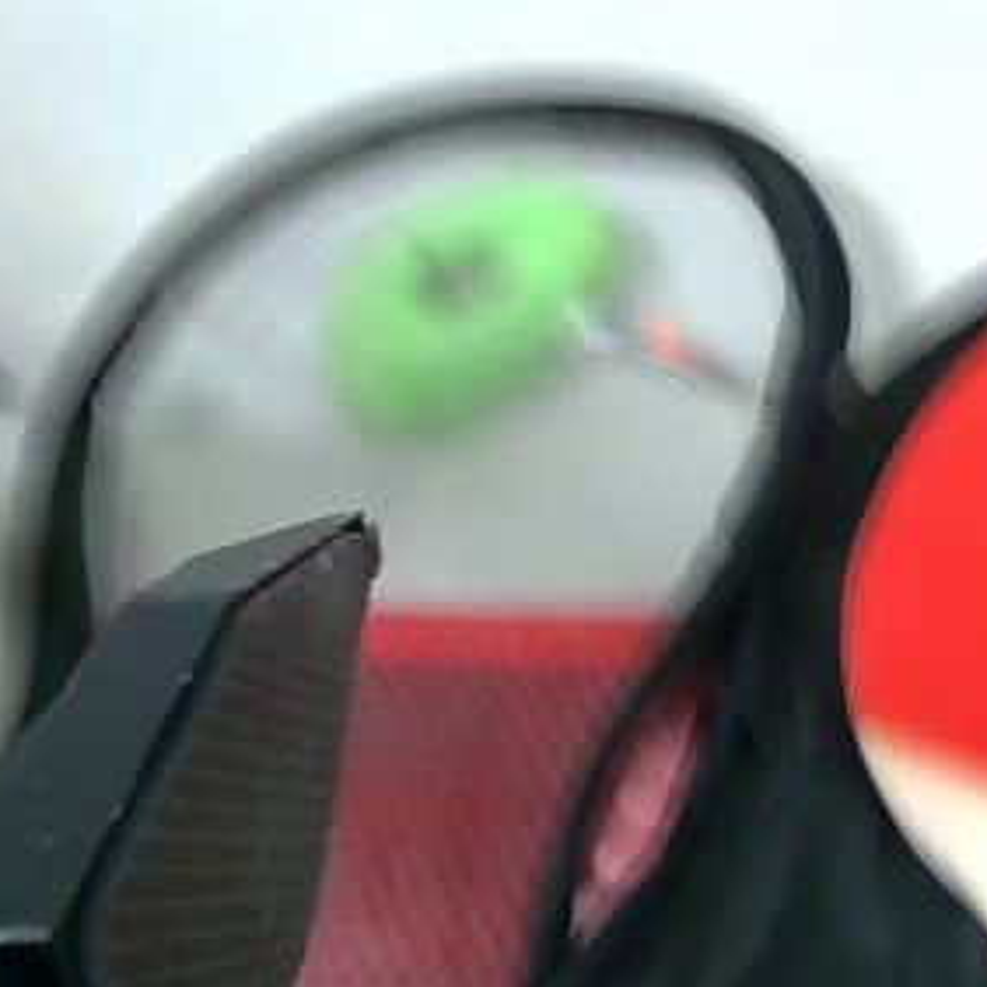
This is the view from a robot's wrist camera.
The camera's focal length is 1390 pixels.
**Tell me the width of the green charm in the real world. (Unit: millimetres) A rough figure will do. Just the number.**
77

